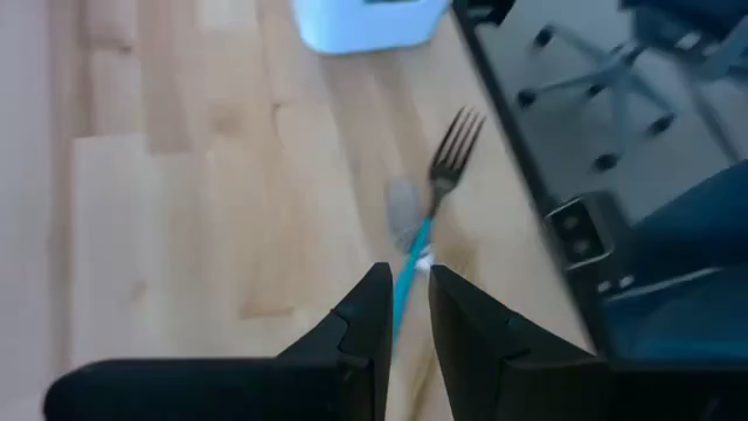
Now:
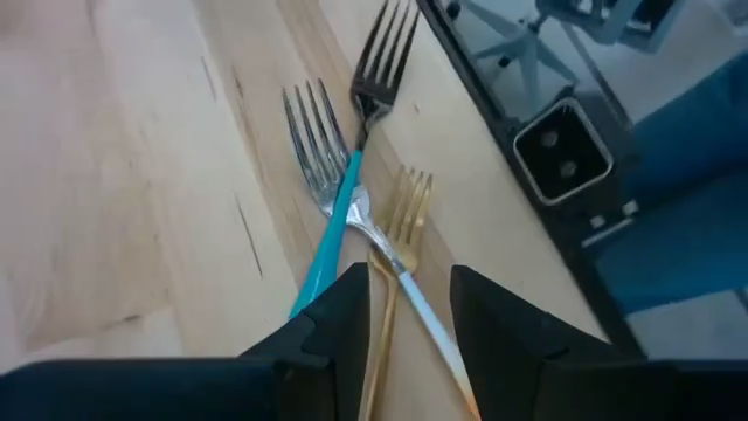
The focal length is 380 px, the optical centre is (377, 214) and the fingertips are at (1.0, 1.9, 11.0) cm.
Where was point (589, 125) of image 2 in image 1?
[598, 219]
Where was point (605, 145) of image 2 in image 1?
[610, 234]
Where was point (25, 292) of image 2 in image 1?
[239, 286]
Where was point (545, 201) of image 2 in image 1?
[564, 267]
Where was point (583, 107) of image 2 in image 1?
[597, 203]
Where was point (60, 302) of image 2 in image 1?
[256, 292]
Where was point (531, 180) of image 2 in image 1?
[559, 248]
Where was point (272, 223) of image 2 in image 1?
[368, 263]
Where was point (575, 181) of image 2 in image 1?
[585, 256]
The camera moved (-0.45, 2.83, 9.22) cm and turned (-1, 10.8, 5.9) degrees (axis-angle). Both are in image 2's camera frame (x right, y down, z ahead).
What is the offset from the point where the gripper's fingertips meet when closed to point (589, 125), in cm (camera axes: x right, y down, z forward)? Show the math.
In image 1: (598, 219)
Lens distortion: small
With the camera's turn undone = (598, 219) rotated by (1, -10.8, -5.9) degrees = (510, 195)
Parallax in x = 510 - 589 = -79 px
Pixels from centre = 510 - 377 = 133 px
Depth = (focal length · move right - pixels from centre · move ahead) / parallax = (380 · (-0.45) - 133 · 9.22) / (-79) = (-171 - 1226.26) / (-79) = -1397.26 / (-79) = 17.7 cm
Right of the camera = (x - centre x) · depth / focal length = (589 - 377) · 17.7 / 380 = 9.9 cm
Down from the camera = (y - centre y) · depth / focal length = (125 - 214) · 17.7 / 380 = -4.1 cm
Offset = (right, down, depth) - fingertips = (9.9, -4.1, 17.7) - (1.0, 1.9, 11.0) = (8.9, -6.0, 6.7) cm
Would closing now pinch that exact spot? no
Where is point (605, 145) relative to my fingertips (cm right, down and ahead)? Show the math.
In image 1: (610, 234)
Lens distortion: small
With the camera's turn undone = (610, 234) rotated by (1, -10.8, -5.9) degrees = (521, 207)
Parallax in x = 521 - 605 = -84 px
Pixels from centre = 521 - 377 = 144 px
Depth = (focal length · move right - pixels from centre · move ahead) / parallax = (380 · (-0.45) - 144 · 9.22) / (-84) = (-171 - 1327.68) / (-84) = -1498.68 / (-84) = 17.8 cm
Right of the camera ≈ 10.8 cm
Down from the camera ≈ -3.3 cm
Offset = (right, down, depth) - fingertips = (10.8, -3.3, 17.8) - (1.0, 1.9, 11.0) = (9.8, -5.2, 6.8) cm
Would closing now pinch that exact spot? no
